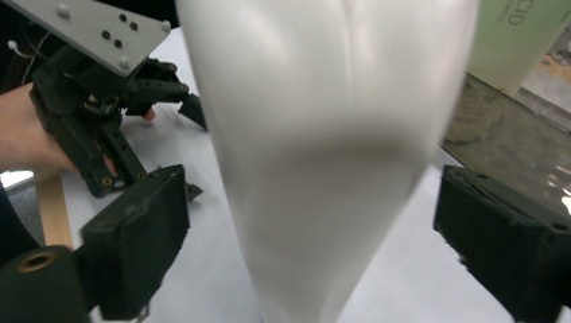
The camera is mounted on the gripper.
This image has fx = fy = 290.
Could you tell me how far apart pixel 422,241 and pixel 542,23 really are? Roughly is fine. Tell me briefly.
That's roughly 0.16 m.
Pixel 88,15 — depth? Roughly is fine. Tell me briefly.
That's 0.16 m.
What's the z-distance of pixel 90,148 from the camera? Roughly is fine. Tell me briefly.
It's 0.19 m away.
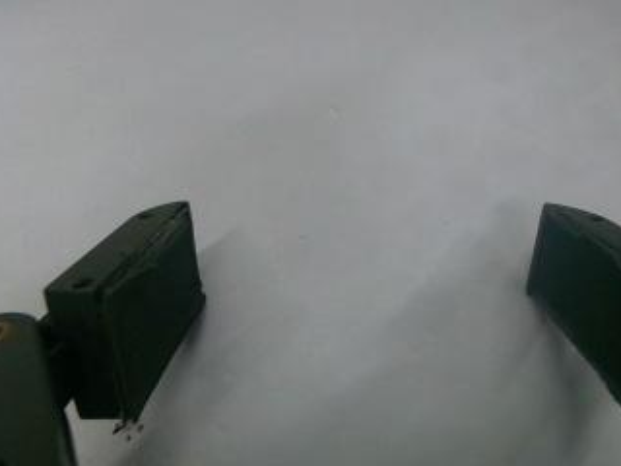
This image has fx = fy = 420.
Could you tell me how far apart pixel 130,51 and pixel 569,224 really are? Roughly is fine. Tell me briefly.
That's roughly 0.14 m.
Pixel 464,61 — depth? Roughly is fine. Tell me briefly.
That's 0.13 m.
What's the z-distance of pixel 280,284 from the camera? Roughly is fine. Tell me briefly.
It's 0.10 m away.
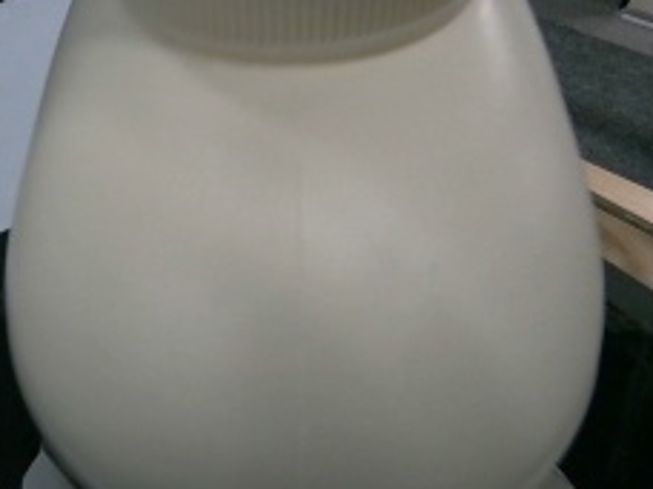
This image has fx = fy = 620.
Could you tell me how far apart pixel 637,427 and pixel 634,7 really are? Roughly is fine. Tell me briefly.
That's roughly 1.64 m.
Pixel 648,367 — depth? Roughly is fine. Tell me briefly.
That's 0.08 m.
What's the z-distance of pixel 637,427 from the camera? Roughly is fine. Tell me briefly.
It's 0.08 m away.
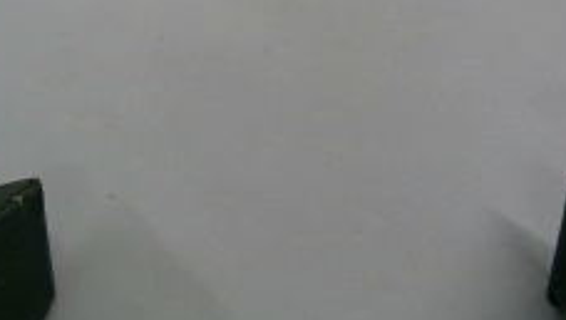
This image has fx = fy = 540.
Could you tell me how far apart pixel 152,60 and pixel 8,40 really are? Roughly is fine. Tell me briefly.
That's roughly 0.03 m.
Pixel 222,284 — depth? Roughly is fine. Tell me briefly.
That's 0.10 m.
What's the z-distance of pixel 70,65 from the camera? Roughly is fine. Tell me briefly.
It's 0.12 m away.
